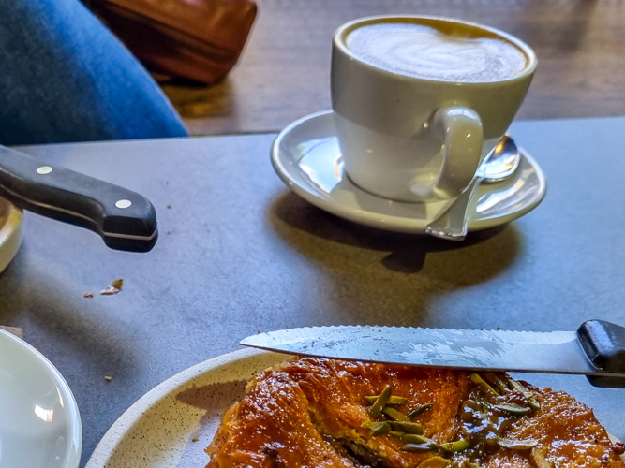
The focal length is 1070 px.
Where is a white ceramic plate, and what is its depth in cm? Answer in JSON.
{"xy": [362, 207], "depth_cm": 48.4}
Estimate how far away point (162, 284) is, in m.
0.459
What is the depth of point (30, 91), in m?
0.618
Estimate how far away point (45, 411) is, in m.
0.349
